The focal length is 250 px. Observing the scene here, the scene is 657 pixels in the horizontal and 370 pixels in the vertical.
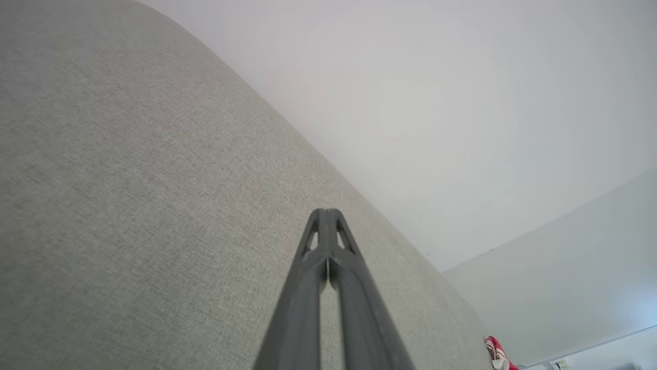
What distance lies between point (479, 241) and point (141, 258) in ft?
2.903

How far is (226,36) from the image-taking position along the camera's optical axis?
0.516 meters

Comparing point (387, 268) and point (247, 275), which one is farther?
point (387, 268)

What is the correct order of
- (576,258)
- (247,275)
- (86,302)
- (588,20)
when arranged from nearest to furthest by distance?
1. (86,302)
2. (247,275)
3. (588,20)
4. (576,258)

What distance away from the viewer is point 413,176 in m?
0.676

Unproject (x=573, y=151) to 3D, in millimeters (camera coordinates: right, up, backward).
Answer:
(610, 62, -605)

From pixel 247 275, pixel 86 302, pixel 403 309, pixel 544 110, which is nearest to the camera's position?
pixel 86 302

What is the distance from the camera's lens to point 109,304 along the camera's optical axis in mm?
136

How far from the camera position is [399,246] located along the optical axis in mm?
468

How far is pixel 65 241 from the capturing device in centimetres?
13.5

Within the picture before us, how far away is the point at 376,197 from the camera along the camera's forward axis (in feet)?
2.359

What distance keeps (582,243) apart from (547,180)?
0.334 metres

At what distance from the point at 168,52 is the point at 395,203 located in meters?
0.622

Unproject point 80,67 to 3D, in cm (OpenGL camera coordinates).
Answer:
(-21.6, 9.4, -20.6)

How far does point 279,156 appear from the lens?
342mm

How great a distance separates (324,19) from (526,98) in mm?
471

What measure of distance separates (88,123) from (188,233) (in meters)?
0.111

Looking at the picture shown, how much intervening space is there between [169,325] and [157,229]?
0.063 m

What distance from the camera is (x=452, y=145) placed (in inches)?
24.47

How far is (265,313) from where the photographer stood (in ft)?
0.639

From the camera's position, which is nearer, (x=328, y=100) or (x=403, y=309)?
(x=403, y=309)

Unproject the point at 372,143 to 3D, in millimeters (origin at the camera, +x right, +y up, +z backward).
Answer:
(111, 83, -632)
